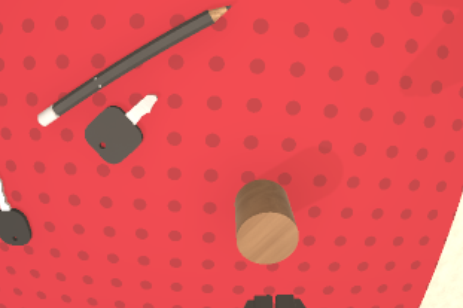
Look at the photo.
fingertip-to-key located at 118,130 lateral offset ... 7.8 cm to the left
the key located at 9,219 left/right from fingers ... 16.5 cm to the left
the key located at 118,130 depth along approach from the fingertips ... 9.6 cm
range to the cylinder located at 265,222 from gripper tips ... 6.4 cm
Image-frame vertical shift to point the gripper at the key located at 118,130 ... up
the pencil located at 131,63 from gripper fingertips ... 13.4 cm
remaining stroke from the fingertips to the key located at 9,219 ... 9.1 cm
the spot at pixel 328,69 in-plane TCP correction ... 3.5 cm to the right and 6.3 cm up
